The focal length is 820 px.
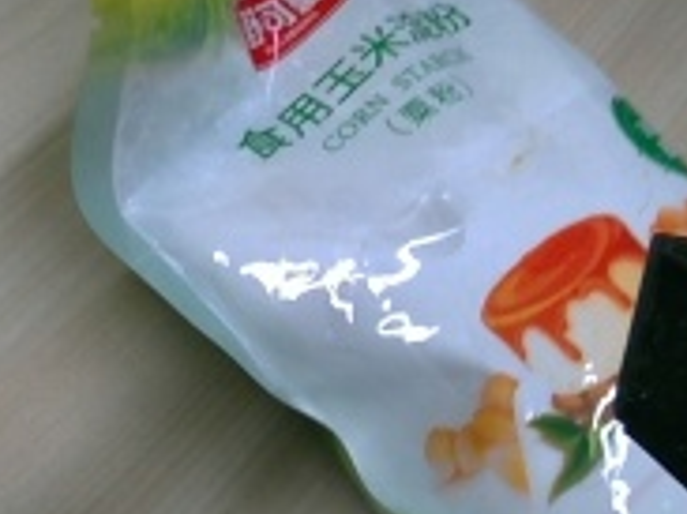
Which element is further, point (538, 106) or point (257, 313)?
point (538, 106)

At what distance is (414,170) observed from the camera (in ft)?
0.57

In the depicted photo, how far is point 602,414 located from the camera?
0.15m

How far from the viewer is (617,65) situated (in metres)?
0.28

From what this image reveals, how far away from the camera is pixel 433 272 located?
160 mm

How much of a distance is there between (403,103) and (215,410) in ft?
0.26

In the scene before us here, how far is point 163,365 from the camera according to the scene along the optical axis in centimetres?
17.8

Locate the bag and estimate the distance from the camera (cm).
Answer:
(366,185), 16.9 cm

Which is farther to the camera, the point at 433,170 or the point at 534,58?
the point at 534,58

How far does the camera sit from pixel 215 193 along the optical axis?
0.17 m

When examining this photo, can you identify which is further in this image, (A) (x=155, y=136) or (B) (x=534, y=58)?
(B) (x=534, y=58)

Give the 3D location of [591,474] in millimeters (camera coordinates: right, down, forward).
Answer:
(41, 37, 150)

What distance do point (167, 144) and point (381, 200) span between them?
0.04m

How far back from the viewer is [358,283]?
0.16m

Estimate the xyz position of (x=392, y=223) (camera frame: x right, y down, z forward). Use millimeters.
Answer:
(9, -7, 165)

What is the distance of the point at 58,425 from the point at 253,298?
5.2 centimetres

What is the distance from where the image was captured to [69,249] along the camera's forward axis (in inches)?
7.09

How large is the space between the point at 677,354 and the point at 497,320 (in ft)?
0.21
